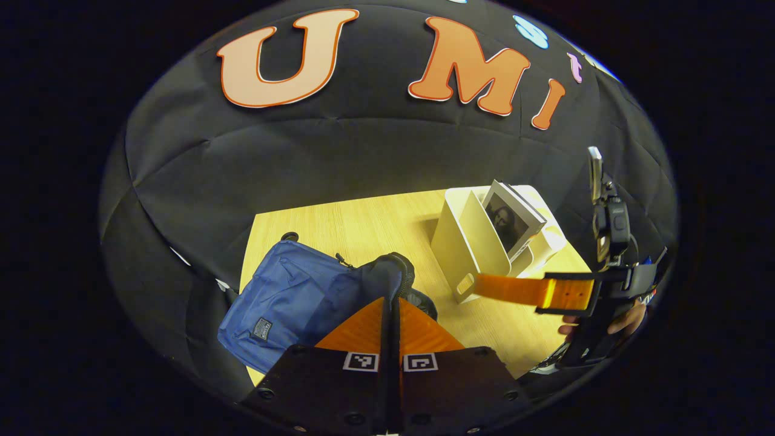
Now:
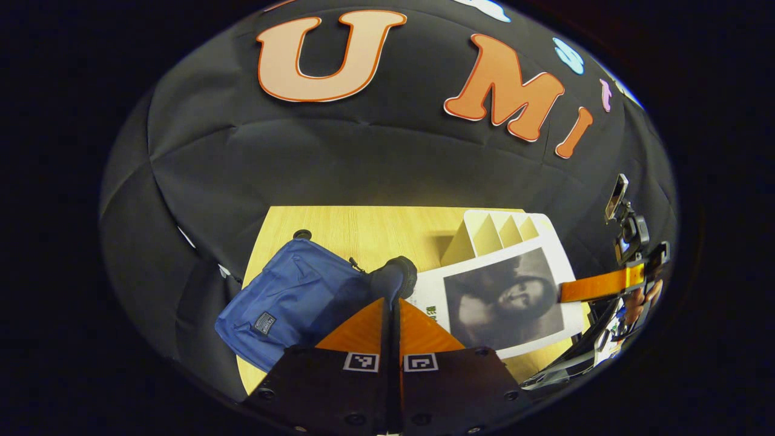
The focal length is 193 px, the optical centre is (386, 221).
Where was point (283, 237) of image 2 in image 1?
[271, 242]
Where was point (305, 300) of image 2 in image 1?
[297, 301]
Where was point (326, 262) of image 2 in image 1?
[313, 261]
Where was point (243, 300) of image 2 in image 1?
[238, 308]
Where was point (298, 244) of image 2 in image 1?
[283, 247]
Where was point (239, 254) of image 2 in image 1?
[232, 265]
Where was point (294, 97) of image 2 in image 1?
[260, 103]
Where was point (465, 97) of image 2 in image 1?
[429, 79]
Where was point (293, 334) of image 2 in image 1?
[291, 337]
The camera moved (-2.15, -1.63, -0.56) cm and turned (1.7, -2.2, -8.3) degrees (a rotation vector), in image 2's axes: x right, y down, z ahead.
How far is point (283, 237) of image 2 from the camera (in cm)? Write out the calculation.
Same point in image 1: (271, 242)
Lens distortion: too large to triangulate
Estimated depth ≈ 51.2 cm
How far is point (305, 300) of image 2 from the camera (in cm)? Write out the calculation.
Same point in image 1: (297, 301)
Lens distortion: too large to triangulate
Estimated depth ≈ 30.7 cm
